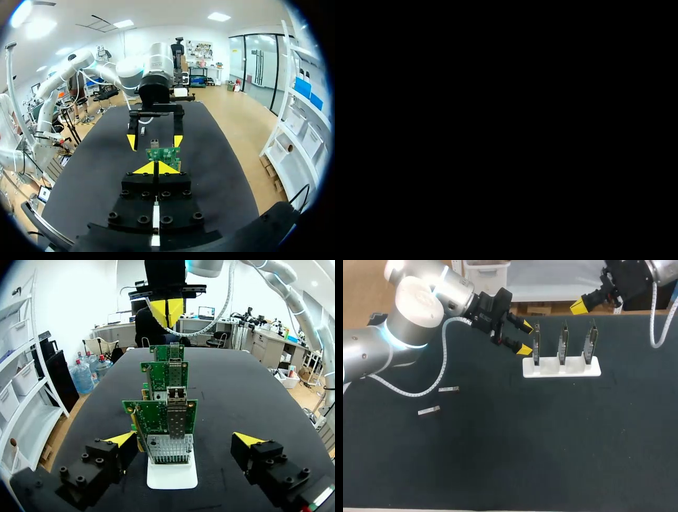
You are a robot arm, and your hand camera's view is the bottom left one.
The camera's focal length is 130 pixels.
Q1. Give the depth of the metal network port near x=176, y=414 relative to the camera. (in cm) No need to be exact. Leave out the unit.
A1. 10

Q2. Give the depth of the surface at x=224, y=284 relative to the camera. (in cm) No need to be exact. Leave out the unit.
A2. 202

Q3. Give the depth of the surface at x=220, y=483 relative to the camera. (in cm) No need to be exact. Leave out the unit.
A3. 15

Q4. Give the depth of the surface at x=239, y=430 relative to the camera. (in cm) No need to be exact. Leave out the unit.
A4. 24

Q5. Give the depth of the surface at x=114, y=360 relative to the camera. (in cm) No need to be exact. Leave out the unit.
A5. 212

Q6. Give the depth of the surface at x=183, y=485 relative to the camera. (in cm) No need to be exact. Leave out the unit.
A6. 16

